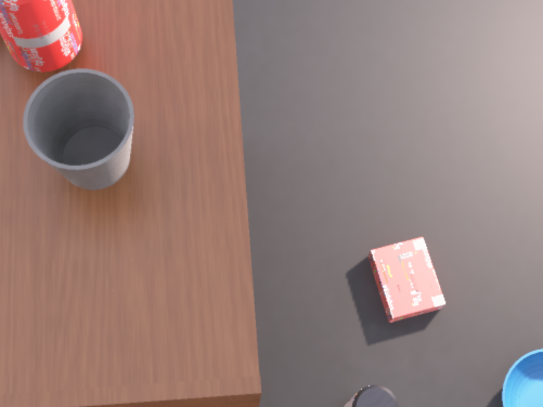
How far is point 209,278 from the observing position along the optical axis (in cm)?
68.6

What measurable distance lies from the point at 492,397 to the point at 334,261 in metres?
0.266

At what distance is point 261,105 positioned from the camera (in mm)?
1278

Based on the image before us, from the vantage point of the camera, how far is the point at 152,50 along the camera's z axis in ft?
2.446

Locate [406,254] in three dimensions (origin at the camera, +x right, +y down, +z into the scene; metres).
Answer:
(0.177, 0.067, 1.185)

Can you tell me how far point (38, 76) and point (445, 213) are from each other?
26.35 inches

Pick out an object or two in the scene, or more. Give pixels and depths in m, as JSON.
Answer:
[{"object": "box", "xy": [405, 279], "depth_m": 1.174}, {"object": "cup", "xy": [81, 127], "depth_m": 0.714}]

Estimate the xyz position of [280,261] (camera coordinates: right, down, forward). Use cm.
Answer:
(1.1, 7.7, 120.7)

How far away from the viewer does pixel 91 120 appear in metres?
0.710

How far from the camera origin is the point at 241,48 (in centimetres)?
130.6

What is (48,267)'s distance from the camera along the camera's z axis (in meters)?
0.685

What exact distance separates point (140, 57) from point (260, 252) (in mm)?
511

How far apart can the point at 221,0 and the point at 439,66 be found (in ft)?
2.018

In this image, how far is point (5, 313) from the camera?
2.208 feet

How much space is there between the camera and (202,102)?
2.402ft
